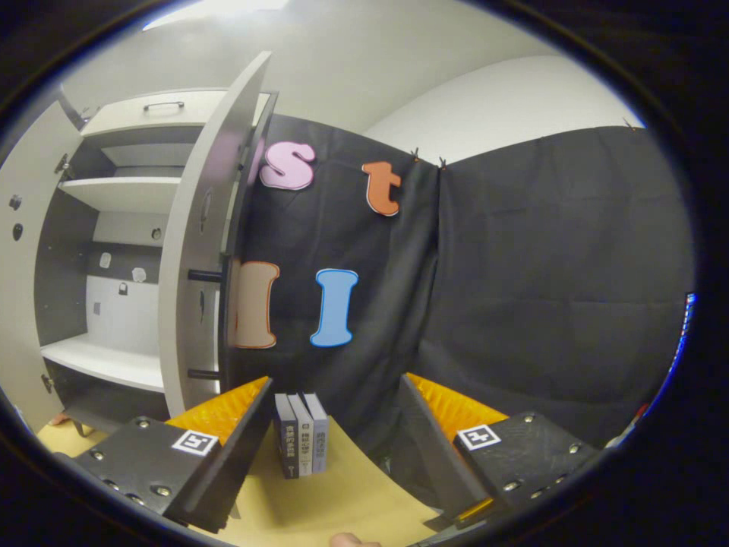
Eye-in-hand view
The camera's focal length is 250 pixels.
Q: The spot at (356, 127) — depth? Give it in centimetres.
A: 176.1cm.
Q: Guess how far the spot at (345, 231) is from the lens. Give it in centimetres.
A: Roughly 80.6cm.
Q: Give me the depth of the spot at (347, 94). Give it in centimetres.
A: The camera is 133.2cm from the spot at (347, 94).
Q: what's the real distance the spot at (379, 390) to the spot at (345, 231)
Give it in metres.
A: That's roughly 0.690m.
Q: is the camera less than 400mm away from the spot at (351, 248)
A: No
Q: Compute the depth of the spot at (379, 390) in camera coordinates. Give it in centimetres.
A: Roughly 84.3cm from the viewpoint.
